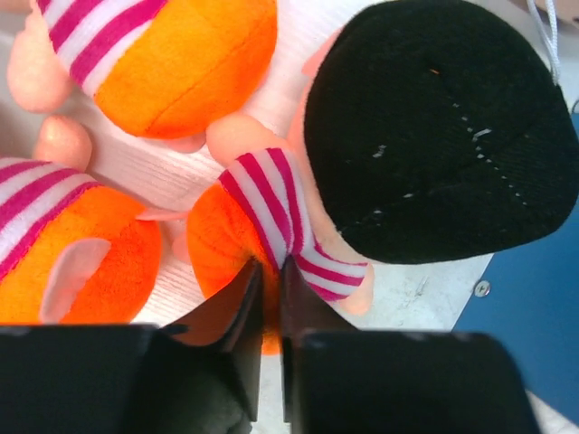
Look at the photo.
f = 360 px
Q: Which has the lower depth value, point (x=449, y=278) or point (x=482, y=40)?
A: point (x=482, y=40)
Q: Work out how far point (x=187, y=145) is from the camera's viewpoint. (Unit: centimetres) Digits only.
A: 18.2
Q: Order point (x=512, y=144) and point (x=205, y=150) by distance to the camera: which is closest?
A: point (x=512, y=144)
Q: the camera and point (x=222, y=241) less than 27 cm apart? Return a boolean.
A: true
